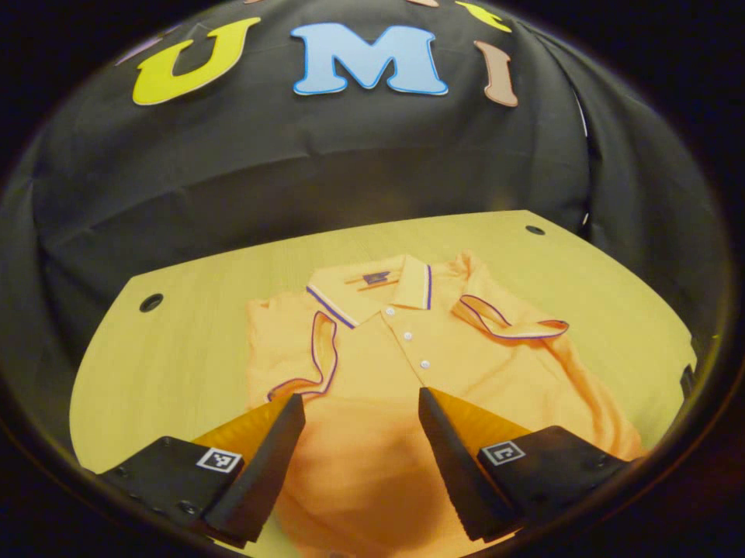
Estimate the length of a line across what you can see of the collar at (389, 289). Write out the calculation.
True span ≈ 16.0 cm
Edge pixels: (319, 301), (431, 282)
Span in pixels = √((431 - 319)² + (301 - 282)²) = 114 px
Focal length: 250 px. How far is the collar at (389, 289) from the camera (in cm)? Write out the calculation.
Distance = focal length · true span / span in pixels = 250 · 16.0 / 114 = 35.1 cm
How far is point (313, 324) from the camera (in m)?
0.30
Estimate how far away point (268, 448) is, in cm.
7.8
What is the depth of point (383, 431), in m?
0.17
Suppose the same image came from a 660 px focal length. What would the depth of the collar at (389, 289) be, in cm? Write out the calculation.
Distance = focal length · true span / span in pixels = 660 · 16.0 / 114 = 92.6 cm
